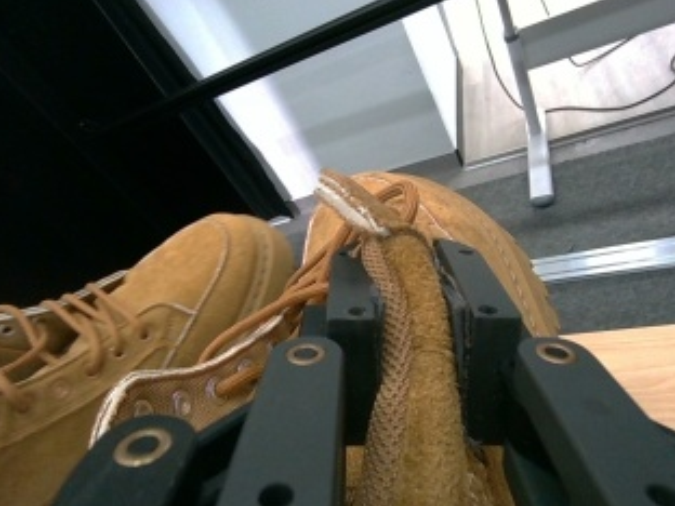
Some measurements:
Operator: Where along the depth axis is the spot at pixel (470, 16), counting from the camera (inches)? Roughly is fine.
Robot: It's about 85 in away.
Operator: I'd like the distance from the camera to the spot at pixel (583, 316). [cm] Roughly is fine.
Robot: The camera is 112 cm from the spot at pixel (583, 316).
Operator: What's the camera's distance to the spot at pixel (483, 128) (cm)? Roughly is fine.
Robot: 182 cm.
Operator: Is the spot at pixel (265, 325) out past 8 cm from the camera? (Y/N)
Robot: Y.
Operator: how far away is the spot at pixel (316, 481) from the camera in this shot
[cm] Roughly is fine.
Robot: Estimated at 5 cm.
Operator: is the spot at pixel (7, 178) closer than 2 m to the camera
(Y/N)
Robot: Y.
